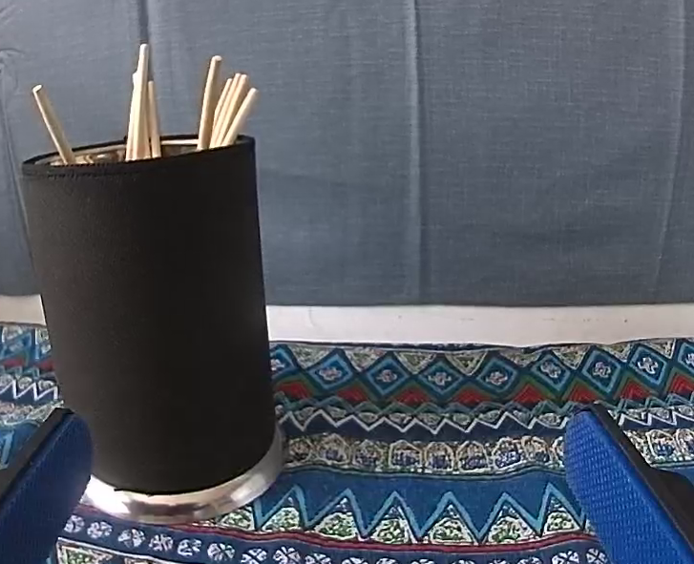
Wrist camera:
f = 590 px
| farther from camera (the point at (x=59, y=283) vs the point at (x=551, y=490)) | point at (x=551, y=490) |
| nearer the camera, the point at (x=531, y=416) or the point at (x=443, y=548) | point at (x=443, y=548) |
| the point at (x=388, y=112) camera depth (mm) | 412 |
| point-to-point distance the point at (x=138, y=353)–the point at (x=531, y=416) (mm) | 222 |
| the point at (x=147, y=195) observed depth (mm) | 209 |
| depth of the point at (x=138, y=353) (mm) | 228 |
